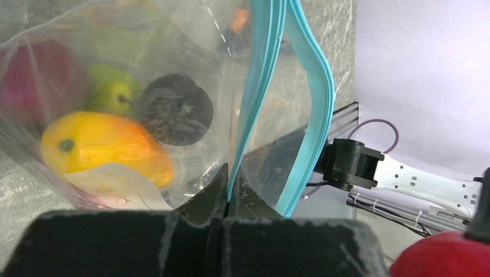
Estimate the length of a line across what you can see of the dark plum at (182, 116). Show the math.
Physical span ≈ 9.6 cm
Opposite edges: (148, 84), (203, 136)
Apparent span = √((203 − 148)² + (136 − 84)²) = 76 px
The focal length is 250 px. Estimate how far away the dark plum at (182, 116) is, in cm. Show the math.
Depth = focal length × physical span / apparent span = 250 × 9.6 / 76 = 31.6 cm
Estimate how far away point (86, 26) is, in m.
0.245
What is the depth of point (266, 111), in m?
0.445
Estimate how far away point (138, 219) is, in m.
0.034
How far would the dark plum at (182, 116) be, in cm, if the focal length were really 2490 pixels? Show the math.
Depth = focal length × physical span / apparent span = 2490 × 9.6 / 76 = 314.5 cm
